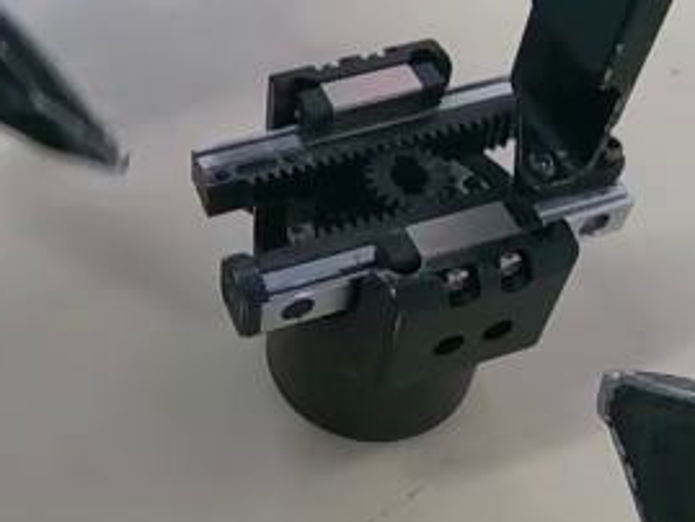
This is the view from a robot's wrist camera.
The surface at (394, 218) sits 17.6 centimetres from the camera.
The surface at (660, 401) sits 10.0 centimetres from the camera.
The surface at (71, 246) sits 23.7 centimetres from the camera.
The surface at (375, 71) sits 19.2 centimetres from the camera.
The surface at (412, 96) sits 19.0 centimetres from the camera.
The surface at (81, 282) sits 23.1 centimetres from the camera.
